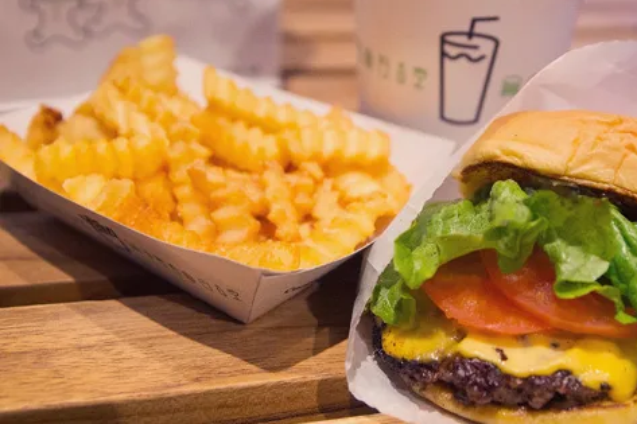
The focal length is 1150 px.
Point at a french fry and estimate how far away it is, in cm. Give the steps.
Pixel: (101, 159)
Edges: (35, 163), (166, 155)
Size in the image = √((166 - 35)² + (163 - 155)²) = 131 px
True size ≈ 4.8 cm
Depth = focal length · true size / size in the image = 1150 · 4.8 / 131 = 42.1 cm
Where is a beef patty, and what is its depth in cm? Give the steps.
Pixel: (489, 381)
Edges: (376, 357), (605, 397)
Size in the image = √((605 - 376)² + (397 - 357)²) = 232 px
True size ≈ 7.7 cm
Depth = focal length · true size / size in the image = 1150 · 7.7 / 232 = 38.2 cm
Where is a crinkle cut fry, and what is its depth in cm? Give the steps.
Pixel: (251, 105)
Edges: (204, 88), (313, 124)
Size in the image = √((313 - 204)² + (124 - 88)²) = 115 px
True size ≈ 4.6 cm
Depth = focal length · true size / size in the image = 1150 · 4.6 / 115 = 46.0 cm
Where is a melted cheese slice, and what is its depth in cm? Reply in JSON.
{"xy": [531, 354], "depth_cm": 38.8}
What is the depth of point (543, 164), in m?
0.401
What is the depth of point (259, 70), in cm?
61.4
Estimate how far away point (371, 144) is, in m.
0.455
